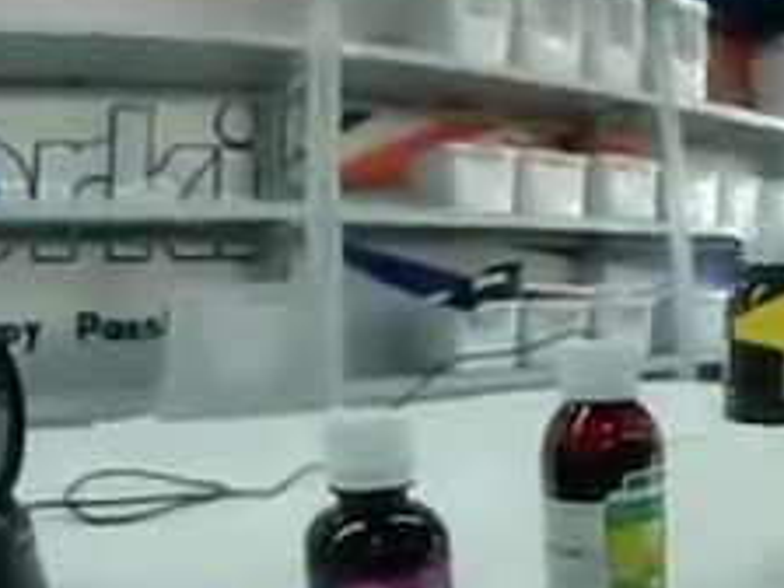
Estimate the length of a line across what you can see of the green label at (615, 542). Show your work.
Real size ≈ 4.4 cm
Endpoints: (547, 542), (663, 542)
Size in the image = 663 - 547 = 116 px
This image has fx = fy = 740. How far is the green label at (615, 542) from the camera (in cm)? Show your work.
Depth = focal length × real size / size in the image = 740 × 4.4 / 116 = 28.1 cm
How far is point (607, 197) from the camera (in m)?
2.70
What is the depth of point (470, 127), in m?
2.61
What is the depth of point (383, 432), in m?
0.21
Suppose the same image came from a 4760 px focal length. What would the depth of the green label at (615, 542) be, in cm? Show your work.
Depth = focal length × real size / size in the image = 4760 × 4.4 / 116 = 180.6 cm
